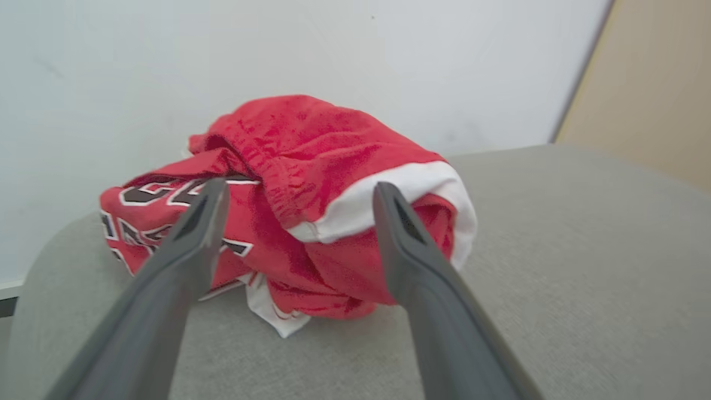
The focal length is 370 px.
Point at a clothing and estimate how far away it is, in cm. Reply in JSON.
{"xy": [314, 268], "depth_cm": 23.2}
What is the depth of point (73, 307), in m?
0.27
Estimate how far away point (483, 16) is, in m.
0.81
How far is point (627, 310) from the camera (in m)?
0.29
